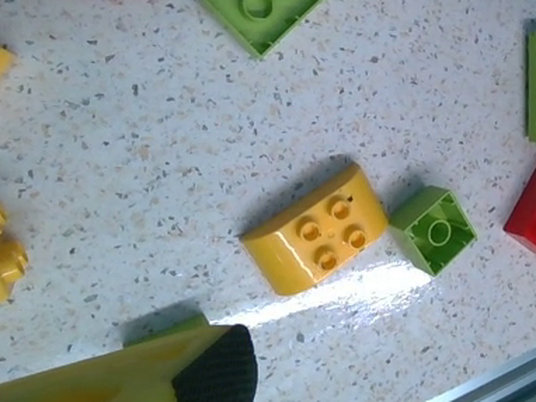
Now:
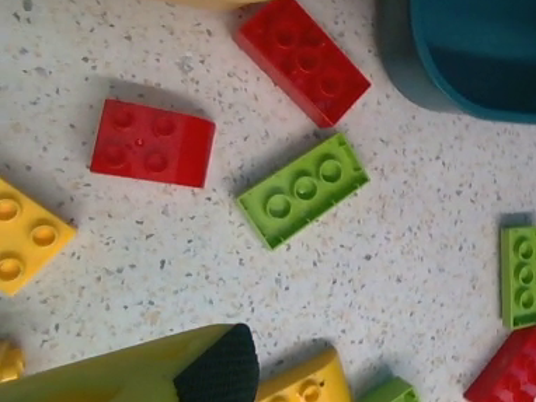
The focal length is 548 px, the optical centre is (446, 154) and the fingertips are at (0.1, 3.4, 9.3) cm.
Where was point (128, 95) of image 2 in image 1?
out of view
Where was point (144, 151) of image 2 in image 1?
out of view
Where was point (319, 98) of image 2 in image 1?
out of view
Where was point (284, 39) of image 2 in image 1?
out of view
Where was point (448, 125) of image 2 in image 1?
out of view
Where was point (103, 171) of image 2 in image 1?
out of view
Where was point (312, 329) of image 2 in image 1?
[327, 146]
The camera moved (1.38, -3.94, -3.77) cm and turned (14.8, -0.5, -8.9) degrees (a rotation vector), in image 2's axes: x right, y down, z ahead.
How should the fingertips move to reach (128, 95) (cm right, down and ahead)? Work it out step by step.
Match in image 1: out of view, so can't triangulate
Estimated depth ≈ 24.6 cm
Right of the camera = (x - centre x) × depth / focal length = (128 - 446) × 24.6 / 548 = -14.3 cm
Down from the camera = (y - centre y) × depth / focal length = (95 - 154) × 24.6 / 548 = -2.6 cm
From the fingertips = (right, down, depth) - fingertips = (-14.3, -2.6, 24.6) - (0.1, 3.4, 9.3) = (-14.4, -6.0, 15.3) cm
Would the fingertips close on that exact spot? no
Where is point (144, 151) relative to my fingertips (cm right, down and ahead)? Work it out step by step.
Match in image 1: out of view, so can't triangulate
Estimated depth ≈ 23.2 cm
Right of the camera = (x - centre x) × depth / focal length = (144 - 446) × 23.2 / 548 = -12.8 cm
Down from the camera = (y - centre y) × depth / focal length = (151 - 154) × 23.2 / 548 = -0.1 cm
From the fingertips = (right, down, depth) - fingertips = (-12.8, -0.1, 23.2) - (0.1, 3.4, 9.3) = (-12.9, -3.5, 13.9) cm
Would the fingertips close on that exact spot? no
